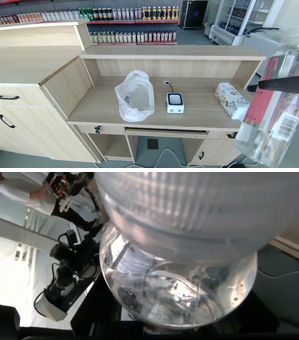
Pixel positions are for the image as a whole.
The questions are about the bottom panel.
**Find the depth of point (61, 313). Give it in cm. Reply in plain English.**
From the viewpoint of this photo, point (61, 313) is 54.7 cm away.

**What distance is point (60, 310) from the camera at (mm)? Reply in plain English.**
The depth of point (60, 310) is 543 mm.

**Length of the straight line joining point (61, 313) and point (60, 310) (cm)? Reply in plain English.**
The vector from point (61, 313) to point (60, 310) has a length of 1.4 cm.

